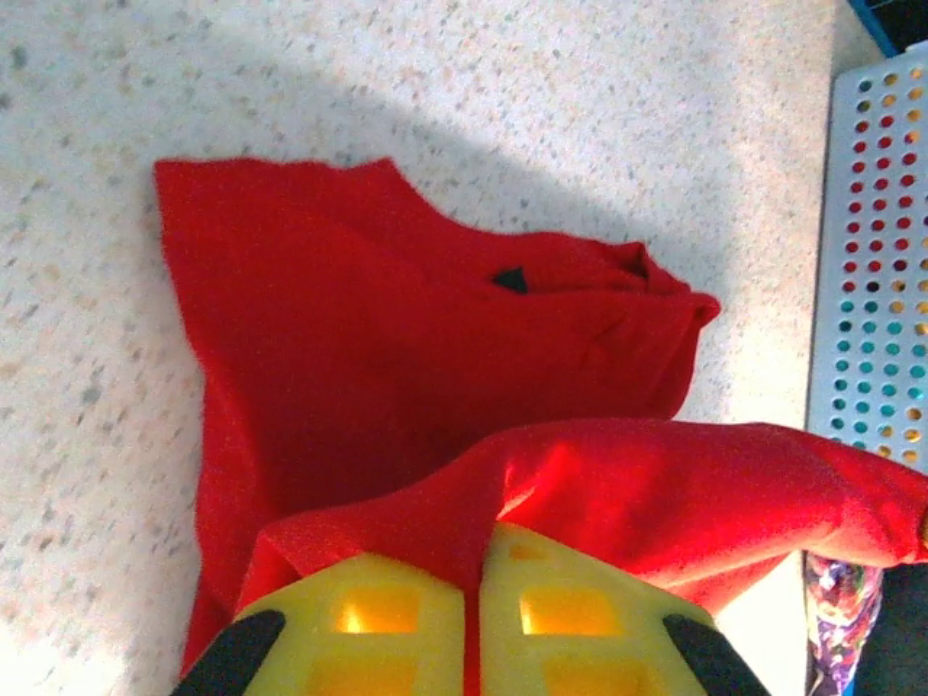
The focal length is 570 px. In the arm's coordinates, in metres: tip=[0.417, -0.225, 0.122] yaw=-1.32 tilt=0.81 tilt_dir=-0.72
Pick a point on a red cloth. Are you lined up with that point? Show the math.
Red cloth: pixel (363, 347)
Where the gripper would land if lowered vertically: (264, 450)
Error right in the picture ≈ 0.035 m
Error up in the picture ≈ 0.029 m
Picture right, in the arm's axes = (cos(yaw), sin(yaw)) = (cos(-1.32), sin(-1.32)) = (0.248, -0.969)
Picture up, in the arm's axes = (-sin(yaw), cos(yaw)) = (0.969, 0.248)
Move = error right × picture right + error up × picture up = 0.035 × (0.248, -0.969) + 0.029 × (0.969, 0.248) = (0.037, -0.027) m
New position = tip + move = (0.417, -0.225) + (0.037, -0.027) = (0.454, -0.252) m
Length of the move = √(0.037² + (-0.027)²) = 0.046 m
Lined up (within 0.02 m)? 0.046 ≥ 0.02, so no
